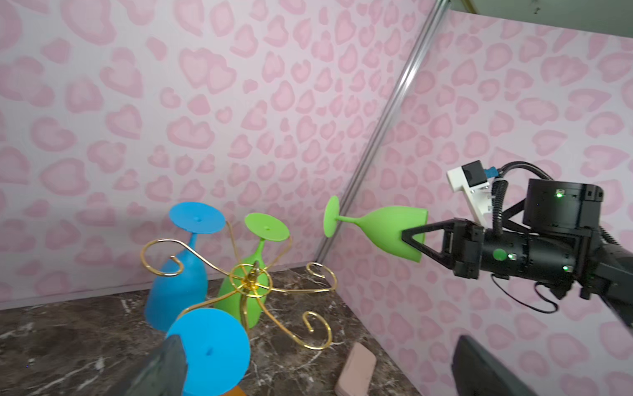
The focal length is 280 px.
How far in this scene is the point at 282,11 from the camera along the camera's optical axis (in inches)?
24.07

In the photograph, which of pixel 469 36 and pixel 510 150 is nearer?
pixel 510 150

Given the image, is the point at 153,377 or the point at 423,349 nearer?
the point at 153,377

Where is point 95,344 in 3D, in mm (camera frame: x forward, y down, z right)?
(534, 257, -416)

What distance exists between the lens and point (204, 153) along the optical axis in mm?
655

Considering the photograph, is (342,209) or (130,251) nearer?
(130,251)

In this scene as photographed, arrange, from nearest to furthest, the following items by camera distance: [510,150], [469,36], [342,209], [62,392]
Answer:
[62,392], [510,150], [469,36], [342,209]

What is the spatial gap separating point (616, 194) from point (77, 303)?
1162 millimetres

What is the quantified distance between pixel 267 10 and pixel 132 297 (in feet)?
2.193

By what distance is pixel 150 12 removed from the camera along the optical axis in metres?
0.476

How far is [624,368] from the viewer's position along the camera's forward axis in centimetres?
58.6

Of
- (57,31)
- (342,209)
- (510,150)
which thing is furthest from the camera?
(342,209)

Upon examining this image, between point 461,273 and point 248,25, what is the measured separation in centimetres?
58.6

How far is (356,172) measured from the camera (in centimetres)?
102.9

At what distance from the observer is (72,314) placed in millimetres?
562

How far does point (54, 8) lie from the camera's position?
0.406m

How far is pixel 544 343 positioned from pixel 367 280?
1.627 ft

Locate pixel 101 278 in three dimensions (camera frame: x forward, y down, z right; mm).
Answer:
(642, 170, -487)

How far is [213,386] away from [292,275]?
2.452 feet

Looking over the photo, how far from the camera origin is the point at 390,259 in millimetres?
960

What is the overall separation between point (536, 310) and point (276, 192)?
72.8 cm

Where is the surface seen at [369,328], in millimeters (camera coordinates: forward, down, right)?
(993, 424, 186)

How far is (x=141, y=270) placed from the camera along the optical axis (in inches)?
27.33
